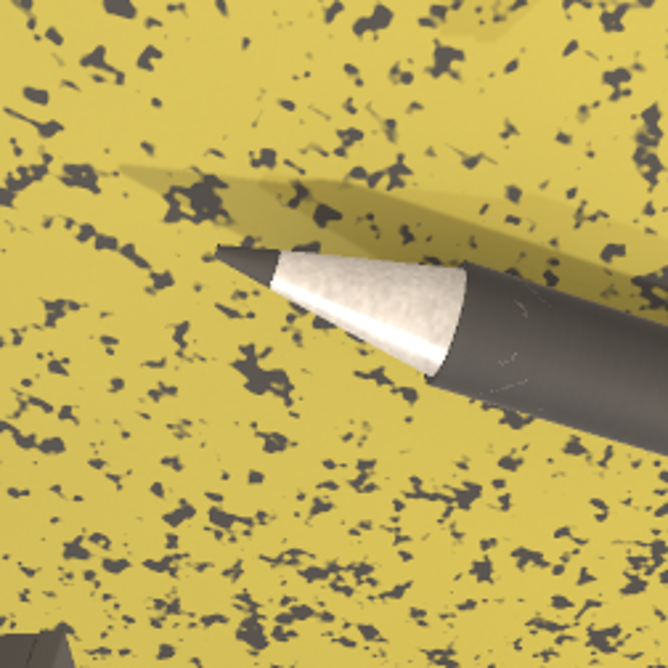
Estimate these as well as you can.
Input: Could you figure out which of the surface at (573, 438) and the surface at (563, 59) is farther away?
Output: The surface at (573, 438).
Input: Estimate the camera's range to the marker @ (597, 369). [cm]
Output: 16.8 cm.
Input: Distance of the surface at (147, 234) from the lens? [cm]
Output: 18.1 cm.
